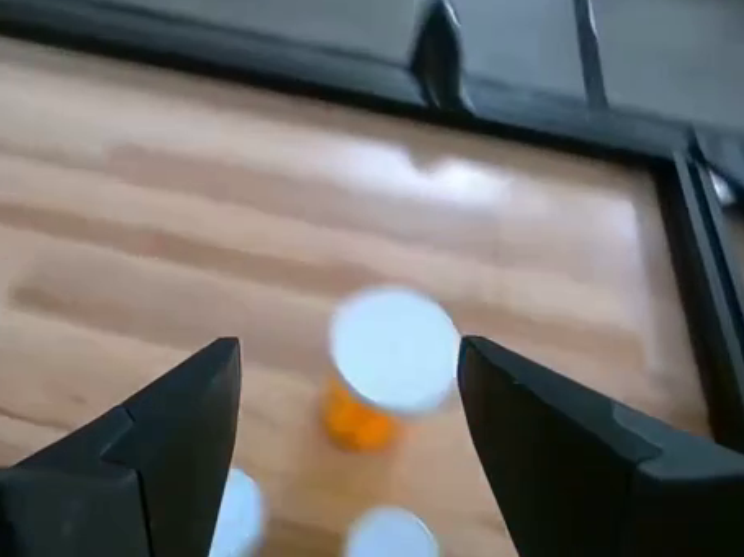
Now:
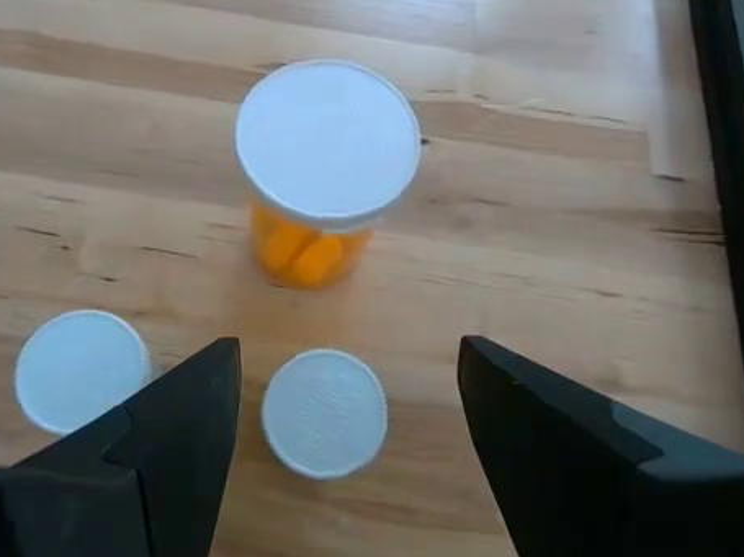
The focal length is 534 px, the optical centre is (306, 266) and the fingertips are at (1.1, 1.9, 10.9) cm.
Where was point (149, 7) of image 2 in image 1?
[244, 214]
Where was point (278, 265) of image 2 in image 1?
[346, 433]
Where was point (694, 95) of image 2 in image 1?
[674, 306]
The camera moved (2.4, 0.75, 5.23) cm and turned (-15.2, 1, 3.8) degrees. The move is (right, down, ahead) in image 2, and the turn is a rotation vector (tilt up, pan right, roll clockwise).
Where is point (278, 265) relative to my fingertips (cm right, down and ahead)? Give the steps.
In image 1: (346, 433)
Lens distortion: small
With the camera's turn undone = (346, 433) rotated by (15.2, -1, -3.8) degrees = (341, 284)
Shift in x = 341 - 278 = 63 px
Pixels from centre = 341 - 306 = 35 px
Depth = (focal length · move right - pixels from centre · move ahead) / shift = (534 · 2.4 - 35 · 5.23) / 63 = (1281.6 - 183.05) / 63 = 1098.55 / 63 = 17.4 cm
Right of the camera = (x - centre x) · depth / focal length = (278 - 306) · 17.4 / 534 = -0.9 cm
Down from the camera = (y - centre y) · depth / focal length = (265 - 266) · 17.4 / 534 = 0.0 cm
From the fingertips = (right, down, depth) - fingertips = (-0.9, 0.0, 17.4) - (1.1, 1.9, 10.9) = (-2.0, -1.9, 6.5) cm
Between the fingers? no
